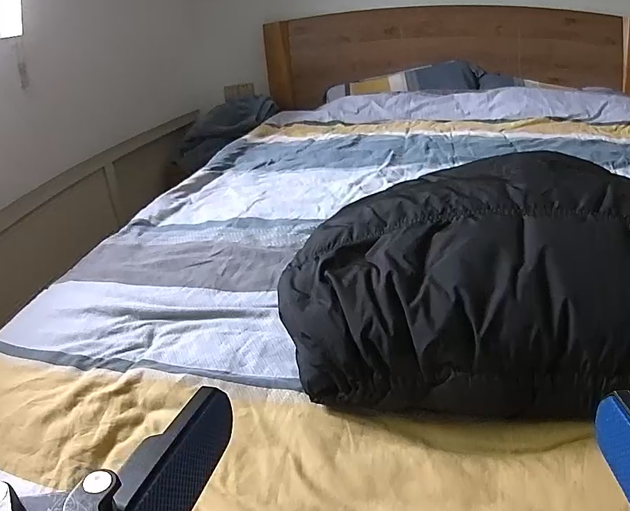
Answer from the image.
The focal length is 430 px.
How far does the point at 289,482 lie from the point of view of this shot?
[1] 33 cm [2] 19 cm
[1] 33 cm
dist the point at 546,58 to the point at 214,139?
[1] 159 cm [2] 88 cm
[1] 159 cm
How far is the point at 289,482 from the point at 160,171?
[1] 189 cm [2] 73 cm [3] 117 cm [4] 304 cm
[1] 189 cm
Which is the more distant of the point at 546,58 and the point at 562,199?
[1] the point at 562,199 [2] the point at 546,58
[2] the point at 546,58
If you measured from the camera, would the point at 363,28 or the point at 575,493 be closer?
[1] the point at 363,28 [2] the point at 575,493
[2] the point at 575,493
